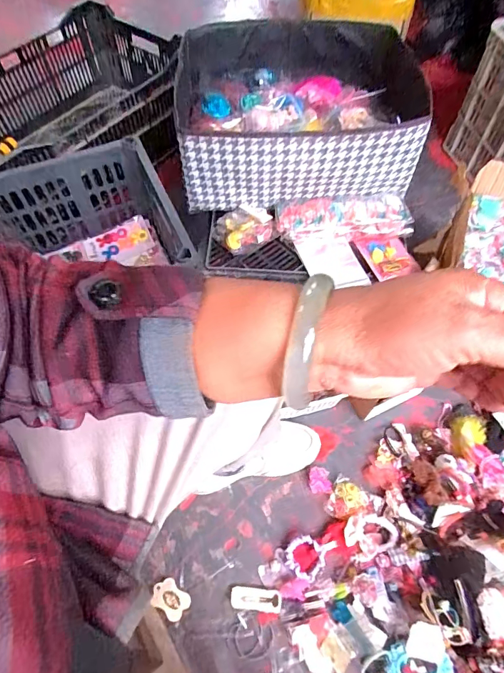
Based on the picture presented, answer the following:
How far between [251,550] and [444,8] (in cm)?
143.8

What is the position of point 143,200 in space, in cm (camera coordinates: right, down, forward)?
(-23.0, -28.8, 88.0)

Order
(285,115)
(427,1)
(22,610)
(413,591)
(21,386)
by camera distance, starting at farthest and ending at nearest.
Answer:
(427,1) > (285,115) > (413,591) > (21,386) > (22,610)

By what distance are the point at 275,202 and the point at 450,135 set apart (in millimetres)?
687

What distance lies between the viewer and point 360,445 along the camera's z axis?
0.769 m

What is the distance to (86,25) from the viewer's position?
1.254 meters

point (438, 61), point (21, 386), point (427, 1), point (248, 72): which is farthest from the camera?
point (438, 61)

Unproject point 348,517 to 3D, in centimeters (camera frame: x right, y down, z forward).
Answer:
(16.0, 29.9, 68.8)

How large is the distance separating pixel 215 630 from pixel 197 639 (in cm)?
2.9

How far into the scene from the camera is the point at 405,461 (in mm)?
733

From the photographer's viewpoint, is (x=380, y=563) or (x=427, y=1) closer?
(x=380, y=563)

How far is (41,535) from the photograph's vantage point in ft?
0.704

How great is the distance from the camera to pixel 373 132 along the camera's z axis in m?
0.634

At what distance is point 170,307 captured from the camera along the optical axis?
218 millimetres

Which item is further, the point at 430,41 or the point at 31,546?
the point at 430,41

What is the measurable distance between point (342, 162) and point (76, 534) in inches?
24.99

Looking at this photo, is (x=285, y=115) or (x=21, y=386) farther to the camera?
(x=285, y=115)

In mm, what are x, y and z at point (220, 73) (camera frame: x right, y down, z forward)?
(-64, -530, 839)

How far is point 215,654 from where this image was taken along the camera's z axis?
2.005ft

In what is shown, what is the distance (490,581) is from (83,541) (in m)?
0.579

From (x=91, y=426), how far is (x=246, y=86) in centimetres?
77.4

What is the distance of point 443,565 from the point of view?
630 mm

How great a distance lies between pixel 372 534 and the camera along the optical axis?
681 mm
